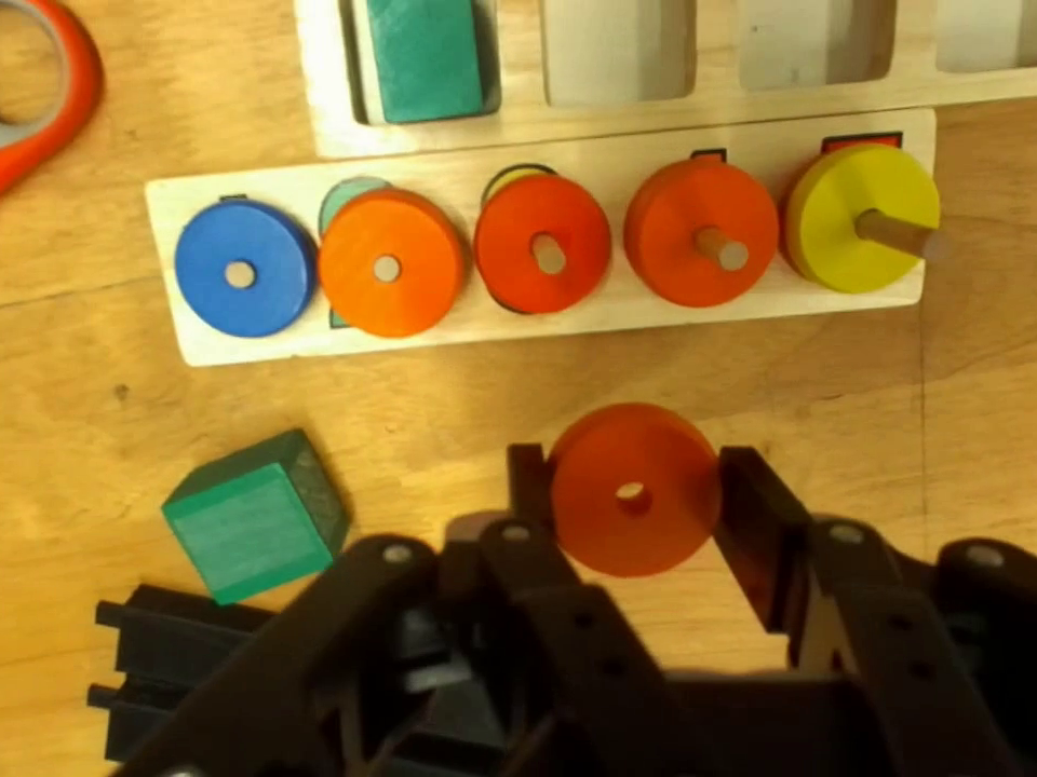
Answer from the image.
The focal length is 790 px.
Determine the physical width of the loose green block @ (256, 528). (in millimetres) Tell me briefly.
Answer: Maybe 48mm.
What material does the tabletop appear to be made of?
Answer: The tabletop appears to be made of wood.
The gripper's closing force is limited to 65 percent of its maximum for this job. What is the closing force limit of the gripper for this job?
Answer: The closing force is limited to 65 percent of the gripper's maximum.
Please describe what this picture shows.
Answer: A black gripper holds an orange-red disc with a central hole above a wooden table, near a peg board of colourful discs, green blocks and part of an orange-handled object.
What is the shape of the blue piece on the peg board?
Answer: A round disc
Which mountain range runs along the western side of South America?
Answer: The Andes run along the western side of South America.
